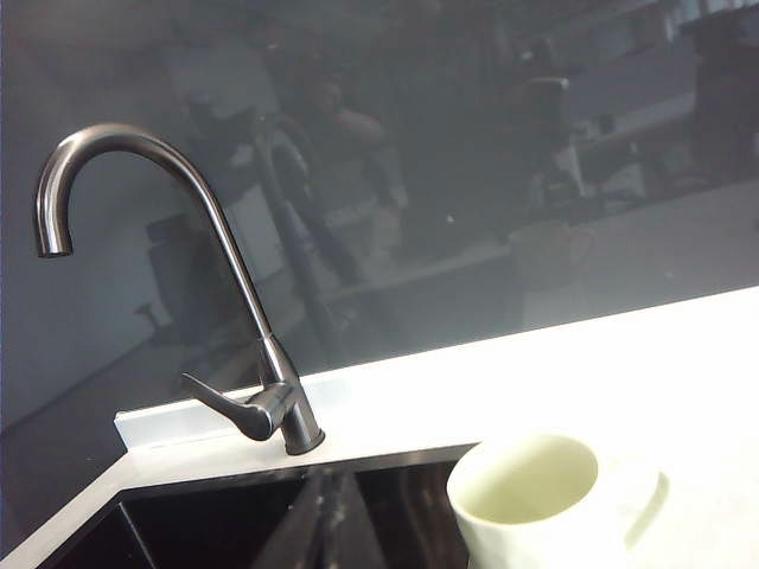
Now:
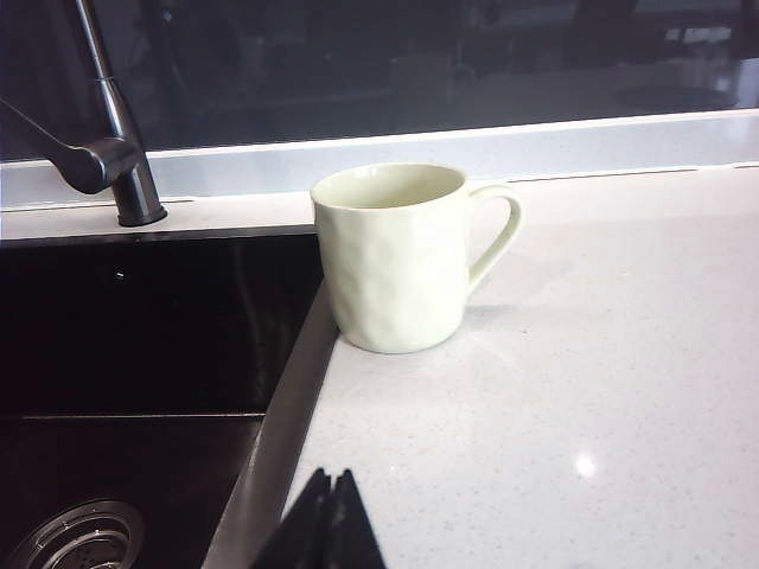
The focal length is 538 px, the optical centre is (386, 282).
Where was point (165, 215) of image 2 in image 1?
[324, 436]
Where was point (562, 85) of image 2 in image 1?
[692, 261]
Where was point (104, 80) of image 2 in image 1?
[266, 337]
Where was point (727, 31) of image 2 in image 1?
out of view
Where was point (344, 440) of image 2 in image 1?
out of view
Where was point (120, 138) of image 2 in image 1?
[281, 382]
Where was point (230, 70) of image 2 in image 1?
[364, 299]
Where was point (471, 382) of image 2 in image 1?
out of view
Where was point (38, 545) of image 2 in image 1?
out of view
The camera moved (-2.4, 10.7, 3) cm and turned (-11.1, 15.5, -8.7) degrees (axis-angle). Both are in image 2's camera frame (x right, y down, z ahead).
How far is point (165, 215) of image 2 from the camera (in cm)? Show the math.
In image 1: (324, 436)
Lens distortion: small
With the camera's turn undone = (324, 436) rotated by (11.1, -15.5, 8.7) degrees = (157, 312)
Shift in y = 312 - 215 = 97 px
Pixels from centre = 312 - 282 = 30 px
Depth = (focal length × move down - pixels from centre × move ahead) / shift = (538 × 10.7 - 30 × 3) / 97 = (5756.6 - 90) / 97 = 5666.6 / 97 = 58.4 cm
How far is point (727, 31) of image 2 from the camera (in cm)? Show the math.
In image 1: out of view, so can't triangulate
Depth by eye ≈ 52.4 cm
